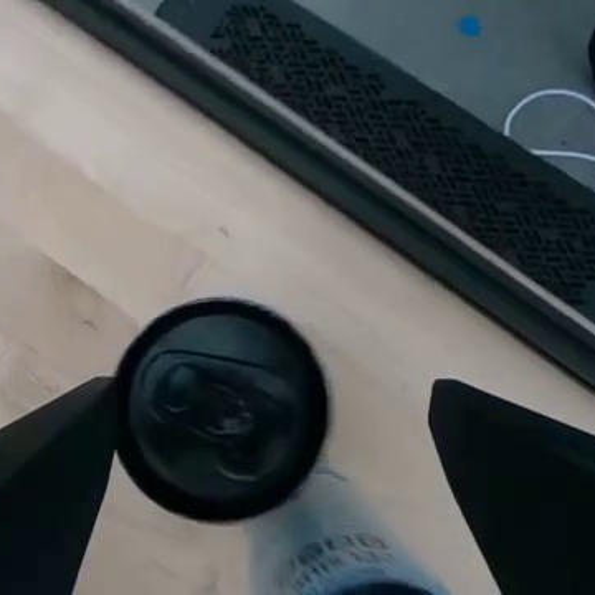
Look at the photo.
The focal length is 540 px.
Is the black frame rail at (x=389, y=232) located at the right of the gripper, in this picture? yes
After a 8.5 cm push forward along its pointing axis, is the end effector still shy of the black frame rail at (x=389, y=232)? yes
